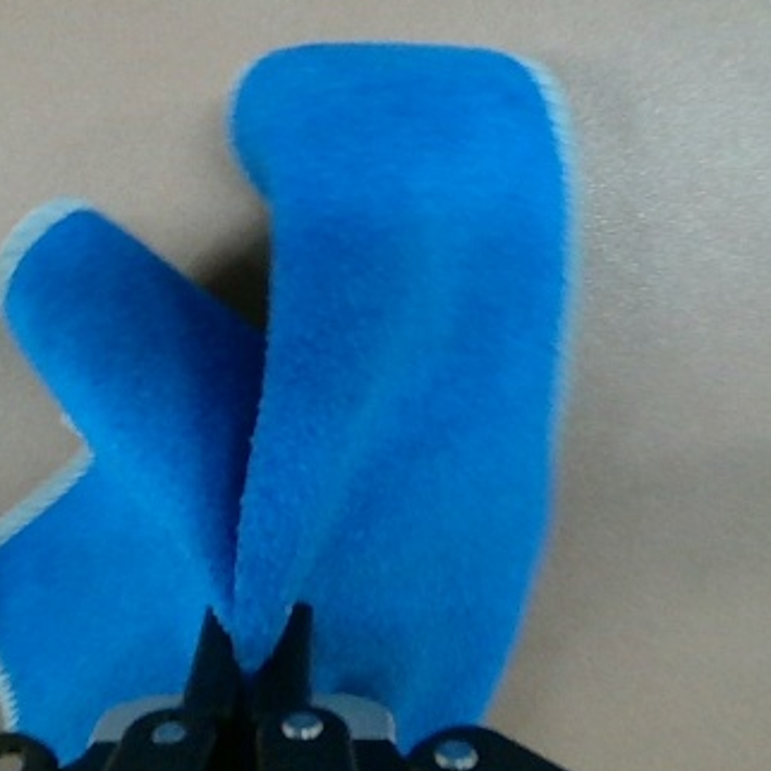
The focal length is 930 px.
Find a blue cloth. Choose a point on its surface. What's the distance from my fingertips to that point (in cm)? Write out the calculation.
Where the fingertips would meet: at (261, 650), depth ≈ 16.4 cm
Blue cloth: at (345, 463), depth ≈ 16.4 cm
Forward = object depth − fingertip depth = 16.4 − 16.4 = 0.0 cm
Right of the fingertips ≈ 1.5 cm
Down from the fingertips ≈ -3.3 cm
Straight-line distance = √(forward² + right² + down²) = √(0.0² + 1.5² + (-3.3)²) = 3.6 cm
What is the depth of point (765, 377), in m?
0.214
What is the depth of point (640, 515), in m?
0.219
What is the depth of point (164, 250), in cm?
22.8
